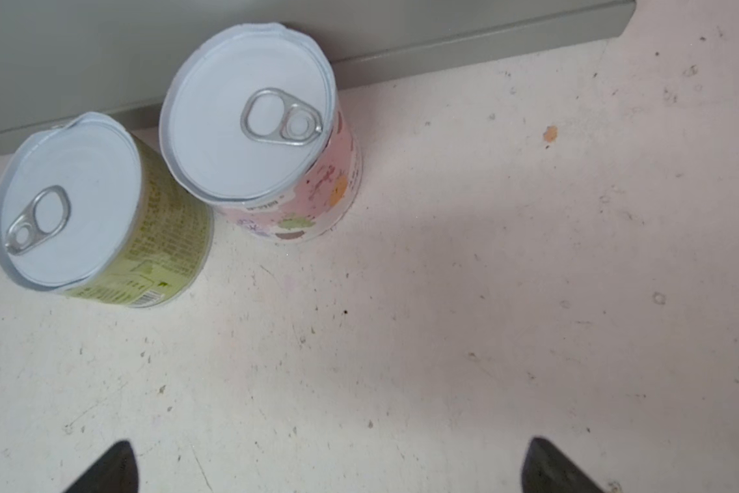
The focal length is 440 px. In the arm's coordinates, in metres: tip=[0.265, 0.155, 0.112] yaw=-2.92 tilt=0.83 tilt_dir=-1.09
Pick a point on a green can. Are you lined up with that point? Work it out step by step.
Green can: pixel (75, 211)
Going straight down, the gripper lands at: (382, 418)
Gap right in the picture ≈ -0.116 m
Gap up in the picture ≈ 0.077 m
Picture right, in the arm's axes = (cos(yaw), sin(yaw)) = (cos(-2.92), sin(-2.92)) = (-0.976, -0.220)
Picture up, in the arm's axes = (-sin(yaw), cos(yaw)) = (0.220, -0.976)
Move = gap right * picture right + gap up * picture up = -0.116 * (-0.976, -0.220) + 0.077 * (0.220, -0.976) = (0.130, -0.050) m
Target = tip + move = (0.265, 0.155) + (0.130, -0.050) = (0.395, 0.105) m
Length of the move = sqrt(0.130^2 + (-0.050)^2) = 0.139 m
Lined up (within 0.02 m)? 0.139 >= 0.02, so no
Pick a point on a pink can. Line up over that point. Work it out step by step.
Pink can: pixel (257, 123)
Going straight down, the gripper lands at: (382, 418)
Gap right in the picture ≈ -0.035 m
Gap up in the picture ≈ 0.104 m
Picture right, in the arm's axes = (cos(yaw), sin(yaw)) = (cos(-2.92), sin(-2.92)) = (-0.976, -0.220)
Picture up, in the arm's axes = (-sin(yaw), cos(yaw)) = (0.220, -0.976)
Move = gap right * picture right + gap up * picture up = -0.035 * (-0.976, -0.220) + 0.104 * (0.220, -0.976) = (0.057, -0.094) m
Target = tip + move = (0.265, 0.155) + (0.057, -0.094) = (0.322, 0.061) m
Length of the move = sqrt(0.057^2 + (-0.094)^2) = 0.110 m
Already lined up (within 0.02 m)? 0.110 >= 0.02, so no
